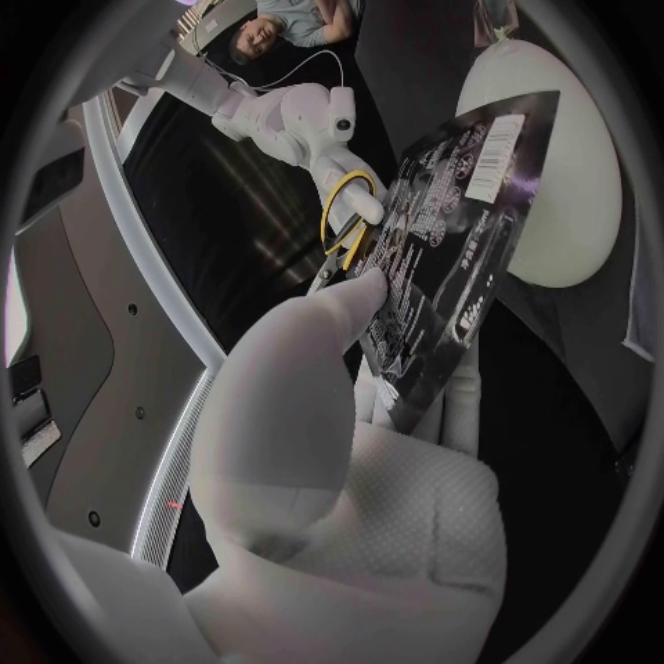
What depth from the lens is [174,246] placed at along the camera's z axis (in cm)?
113.3

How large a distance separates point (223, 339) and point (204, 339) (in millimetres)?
183

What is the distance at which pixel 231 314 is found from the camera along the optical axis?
1.409 metres

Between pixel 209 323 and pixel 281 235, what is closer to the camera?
pixel 281 235

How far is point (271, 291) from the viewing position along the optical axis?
51.38 inches

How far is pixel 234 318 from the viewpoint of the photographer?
1.429 meters

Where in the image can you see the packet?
(443,235)

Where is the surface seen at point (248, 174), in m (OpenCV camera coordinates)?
(-0.523, -0.771, 0.922)

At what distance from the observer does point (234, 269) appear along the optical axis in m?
1.225

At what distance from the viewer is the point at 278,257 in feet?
3.903

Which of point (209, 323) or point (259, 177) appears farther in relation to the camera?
point (209, 323)

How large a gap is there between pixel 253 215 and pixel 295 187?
30.5cm

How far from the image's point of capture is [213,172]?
0.889 m

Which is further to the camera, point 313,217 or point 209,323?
point 209,323

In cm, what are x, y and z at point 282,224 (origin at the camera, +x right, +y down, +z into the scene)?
(-32.2, -54.5, 108.4)

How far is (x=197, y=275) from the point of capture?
1252mm

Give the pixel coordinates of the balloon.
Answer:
[554, 154]

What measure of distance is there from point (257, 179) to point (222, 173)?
0.845 feet

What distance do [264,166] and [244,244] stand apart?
0.436 metres
